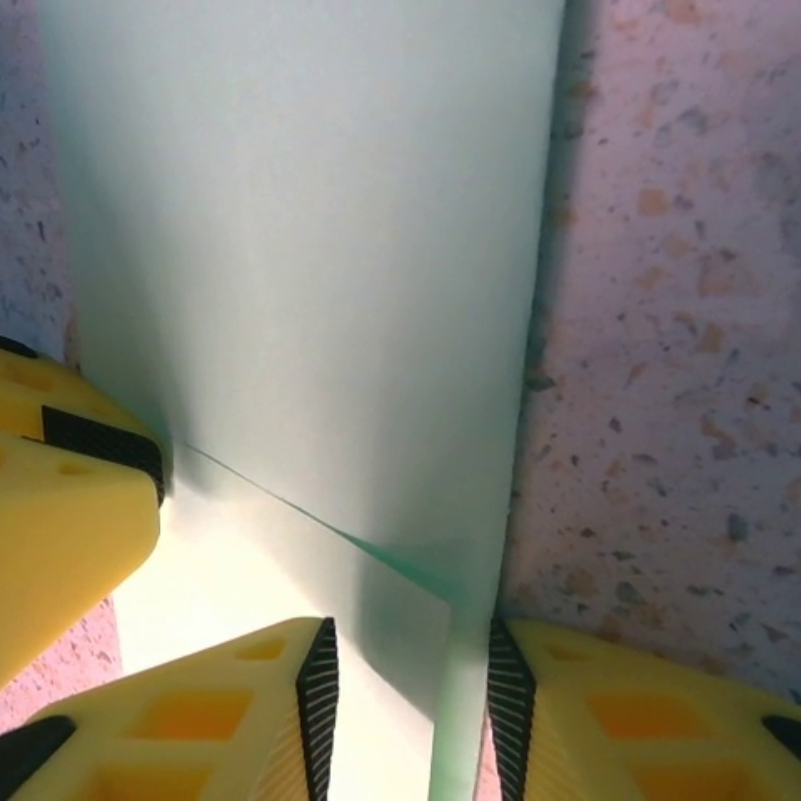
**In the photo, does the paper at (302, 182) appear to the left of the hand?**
yes

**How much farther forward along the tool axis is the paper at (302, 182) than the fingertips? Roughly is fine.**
2 cm

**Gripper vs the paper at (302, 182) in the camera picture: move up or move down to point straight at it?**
up

